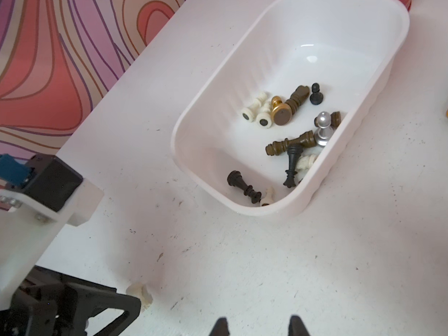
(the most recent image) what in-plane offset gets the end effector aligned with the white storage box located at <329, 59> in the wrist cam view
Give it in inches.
right: 3.5 in, up: 3.4 in
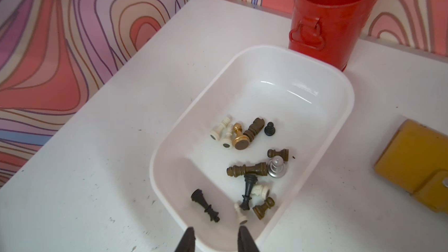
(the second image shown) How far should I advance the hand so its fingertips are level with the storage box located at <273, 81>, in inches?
9.6 in
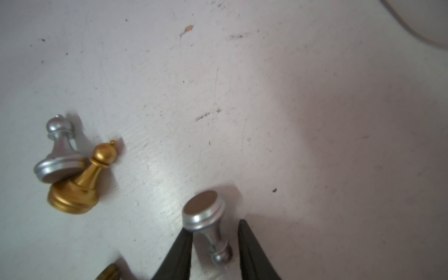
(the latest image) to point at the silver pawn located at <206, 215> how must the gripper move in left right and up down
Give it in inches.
left: 0.2 in, up: 0.8 in
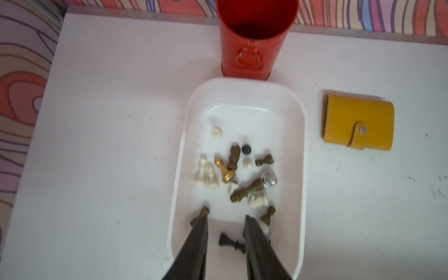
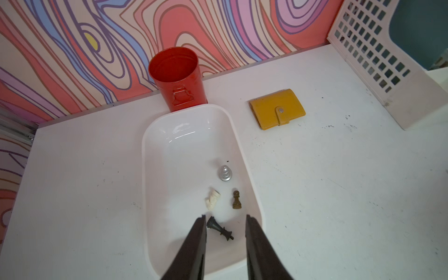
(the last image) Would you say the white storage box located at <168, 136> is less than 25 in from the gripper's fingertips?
yes
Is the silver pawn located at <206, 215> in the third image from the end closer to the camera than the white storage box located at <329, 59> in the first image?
yes
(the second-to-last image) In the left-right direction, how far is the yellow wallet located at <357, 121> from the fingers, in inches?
right: 8.4 in
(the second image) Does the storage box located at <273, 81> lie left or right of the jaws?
right
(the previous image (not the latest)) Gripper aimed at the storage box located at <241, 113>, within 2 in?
yes
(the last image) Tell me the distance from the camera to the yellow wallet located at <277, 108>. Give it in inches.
13.7 in
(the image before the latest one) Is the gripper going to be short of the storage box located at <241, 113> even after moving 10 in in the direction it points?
no
